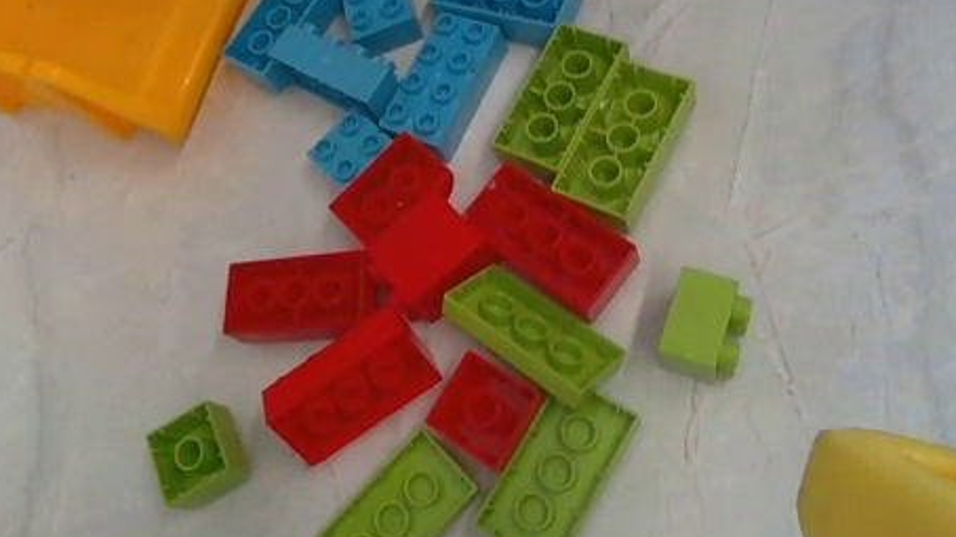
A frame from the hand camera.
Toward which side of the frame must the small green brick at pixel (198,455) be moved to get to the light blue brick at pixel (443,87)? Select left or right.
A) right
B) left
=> A
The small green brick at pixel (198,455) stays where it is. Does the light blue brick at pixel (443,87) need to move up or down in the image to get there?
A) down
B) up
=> A
